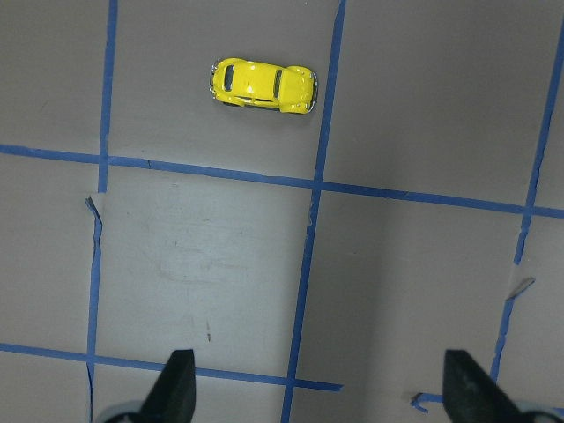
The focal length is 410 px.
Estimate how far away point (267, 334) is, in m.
0.48
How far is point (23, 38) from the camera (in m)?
0.44
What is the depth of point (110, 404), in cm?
49.9
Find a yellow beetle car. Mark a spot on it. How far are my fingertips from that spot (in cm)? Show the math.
Where the fingertips would meet: pixel (315, 359), depth: about 16.0 cm
Yellow beetle car: pixel (241, 83), depth: about 41.7 cm
Ahead = object depth - fingertip depth = 41.7 - 16.0 = 25.7 cm
Right of the fingertips: about -5.7 cm
Down from the fingertips: about -18.9 cm
Straight-line distance = sqrt(ahead^2 + right^2 + down^2) = sqrt(25.7^2 + (-5.7)^2 + (-18.9)^2) = 32.4 cm
